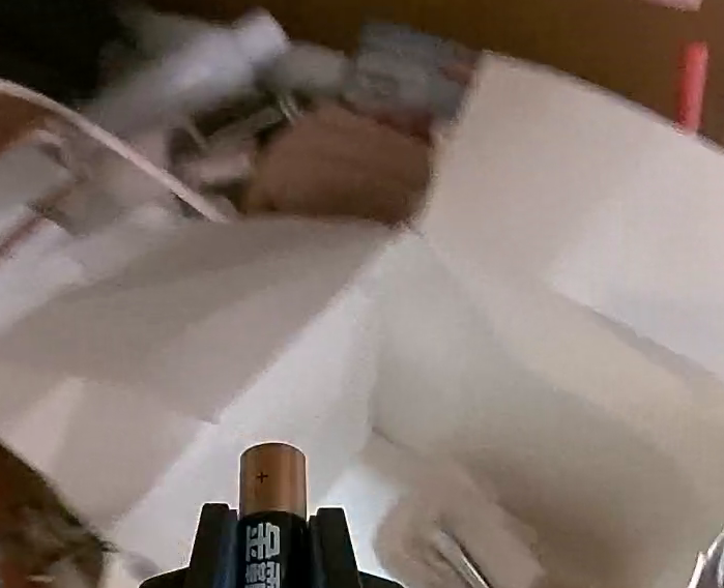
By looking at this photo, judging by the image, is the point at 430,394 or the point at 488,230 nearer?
the point at 488,230

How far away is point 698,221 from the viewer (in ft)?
0.64

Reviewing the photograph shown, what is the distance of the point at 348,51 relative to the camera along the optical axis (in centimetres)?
53.5

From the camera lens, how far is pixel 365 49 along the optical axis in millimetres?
505

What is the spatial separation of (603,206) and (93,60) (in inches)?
14.72

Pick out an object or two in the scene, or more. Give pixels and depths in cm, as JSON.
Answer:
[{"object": "open white box", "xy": [573, 384], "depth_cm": 23.3}]

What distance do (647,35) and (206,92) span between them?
0.31 metres

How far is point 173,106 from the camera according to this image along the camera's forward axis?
0.40 meters

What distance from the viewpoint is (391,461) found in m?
0.31

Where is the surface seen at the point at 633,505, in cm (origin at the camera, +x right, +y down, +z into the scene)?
(11.8, 8.5, 24.3)

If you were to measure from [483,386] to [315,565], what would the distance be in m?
0.17

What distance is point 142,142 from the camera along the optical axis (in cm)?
34.5

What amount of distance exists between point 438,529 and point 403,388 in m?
0.07

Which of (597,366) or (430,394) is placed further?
(430,394)

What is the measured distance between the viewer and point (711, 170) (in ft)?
0.64

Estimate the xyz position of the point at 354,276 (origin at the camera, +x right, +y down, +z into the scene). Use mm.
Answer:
(-2, -6, 210)

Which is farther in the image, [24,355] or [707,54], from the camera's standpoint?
[707,54]

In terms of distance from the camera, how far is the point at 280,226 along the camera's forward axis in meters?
0.25
